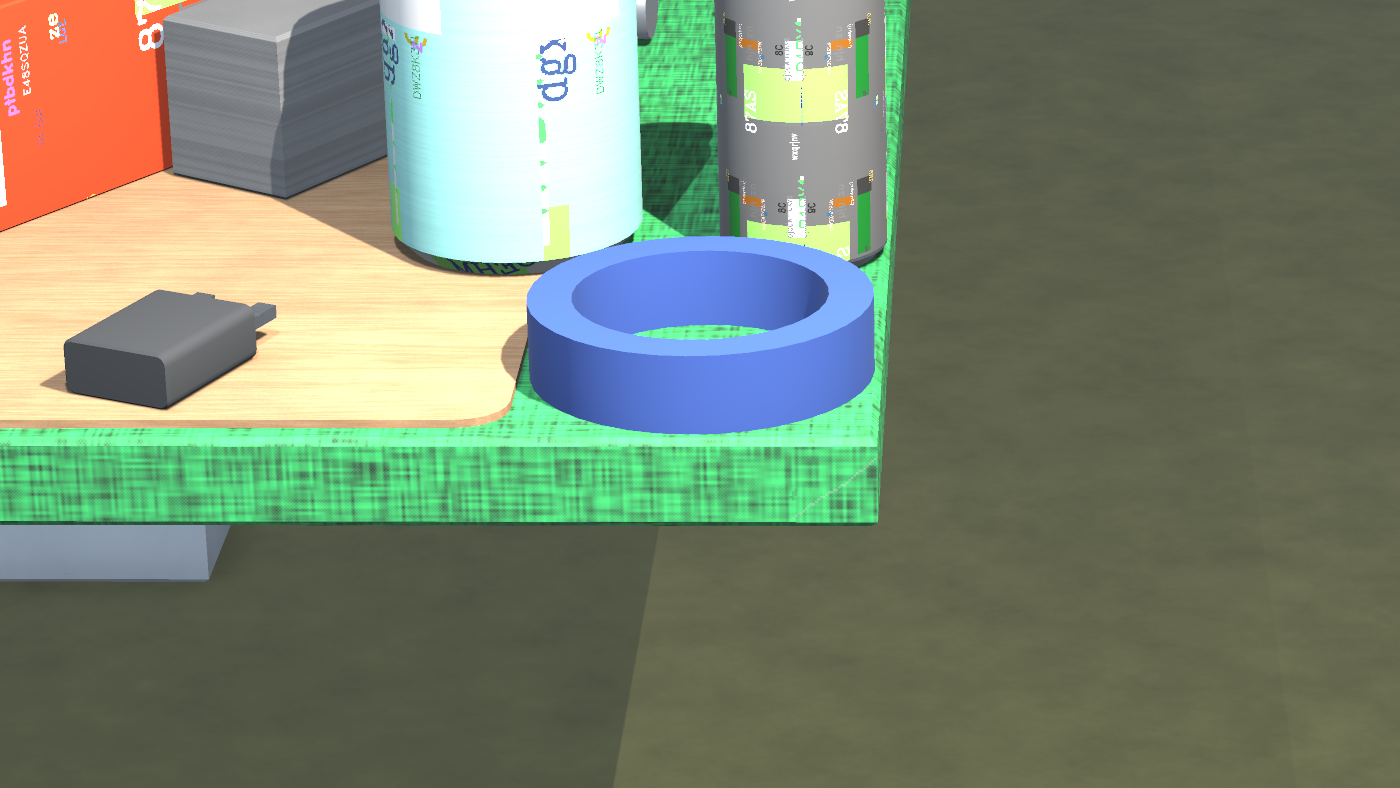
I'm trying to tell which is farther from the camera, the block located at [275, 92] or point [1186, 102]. point [1186, 102]
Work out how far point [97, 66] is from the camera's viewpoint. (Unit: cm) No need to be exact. 148 centimeters
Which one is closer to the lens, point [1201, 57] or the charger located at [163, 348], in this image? the charger located at [163, 348]
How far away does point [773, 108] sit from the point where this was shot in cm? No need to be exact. 139 centimeters
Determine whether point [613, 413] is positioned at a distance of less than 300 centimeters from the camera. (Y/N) Y
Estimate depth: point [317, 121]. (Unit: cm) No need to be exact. 149 centimeters
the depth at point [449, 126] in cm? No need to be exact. 139 centimeters
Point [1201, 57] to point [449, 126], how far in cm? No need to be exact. 338 centimeters
